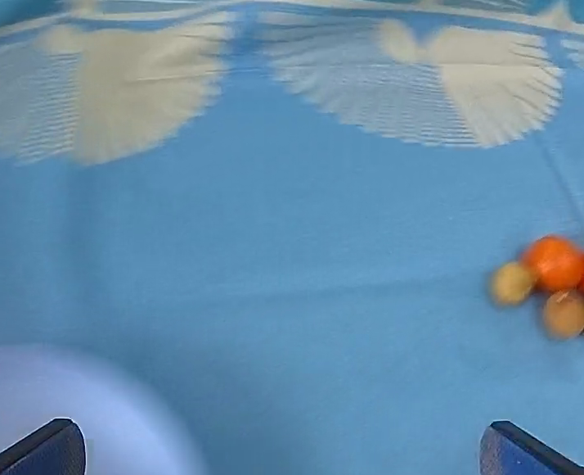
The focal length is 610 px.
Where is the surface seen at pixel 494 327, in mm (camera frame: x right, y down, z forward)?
(116, 50, 332)

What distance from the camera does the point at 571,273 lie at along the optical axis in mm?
335

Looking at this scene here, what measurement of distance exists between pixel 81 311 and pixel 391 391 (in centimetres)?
17.3

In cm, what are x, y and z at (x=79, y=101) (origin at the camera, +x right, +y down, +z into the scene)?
(-15.1, -9.9, 40.9)

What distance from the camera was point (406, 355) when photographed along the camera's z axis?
318 mm

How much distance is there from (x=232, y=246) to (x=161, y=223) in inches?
1.84

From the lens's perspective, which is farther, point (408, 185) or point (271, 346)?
point (408, 185)

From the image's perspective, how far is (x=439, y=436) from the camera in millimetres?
288

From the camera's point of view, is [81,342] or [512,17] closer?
[81,342]

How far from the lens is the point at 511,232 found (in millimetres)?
376

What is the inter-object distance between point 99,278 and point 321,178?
155mm

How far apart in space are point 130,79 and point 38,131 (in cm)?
8.0

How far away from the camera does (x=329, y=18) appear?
0.457 meters

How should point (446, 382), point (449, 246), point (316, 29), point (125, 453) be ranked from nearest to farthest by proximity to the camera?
1. point (125, 453)
2. point (446, 382)
3. point (449, 246)
4. point (316, 29)

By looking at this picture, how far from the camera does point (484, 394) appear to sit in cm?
30.4

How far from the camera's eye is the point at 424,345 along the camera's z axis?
0.323 metres

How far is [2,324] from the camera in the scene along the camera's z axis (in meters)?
0.309

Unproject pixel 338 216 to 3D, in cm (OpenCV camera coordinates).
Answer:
(2.9, -1.3, 37.7)

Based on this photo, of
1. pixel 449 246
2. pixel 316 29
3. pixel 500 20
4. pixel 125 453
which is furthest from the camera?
pixel 500 20

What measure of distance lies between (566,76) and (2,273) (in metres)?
0.474

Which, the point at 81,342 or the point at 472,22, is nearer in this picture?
the point at 81,342

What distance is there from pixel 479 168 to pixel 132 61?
0.878 feet

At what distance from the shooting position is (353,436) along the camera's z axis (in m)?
0.286
